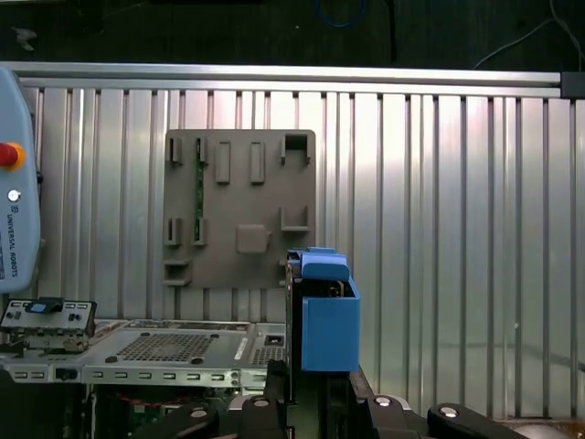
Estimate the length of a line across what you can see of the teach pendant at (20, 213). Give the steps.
Actual size ≈ 26.3 cm
Edges: (20, 87), (20, 291)
Apparent size = 291 - 87 = 204 px
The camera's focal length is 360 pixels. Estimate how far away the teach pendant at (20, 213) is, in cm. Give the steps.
Distance = focal length × actual size / apparent size = 360 × 26.3 / 204 = 46.4 cm
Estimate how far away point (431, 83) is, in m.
0.514
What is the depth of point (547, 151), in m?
0.512
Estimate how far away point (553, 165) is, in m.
0.512
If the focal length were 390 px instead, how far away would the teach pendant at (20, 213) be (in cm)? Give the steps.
Distance = focal length × actual size / apparent size = 390 × 26.3 / 204 = 50.3 cm
